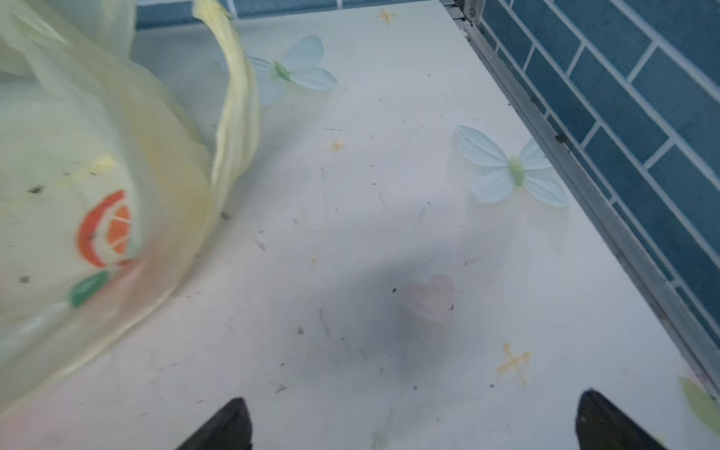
| camera distance difference the spot at pixel (403, 229) vs the spot at pixel (228, 120) | 5 cm |
| camera distance difference the spot at pixel (342, 140) vs the spot at pixel (213, 305) | 7 cm |
| the spot at pixel (470, 150) range from camera | 30 cm |
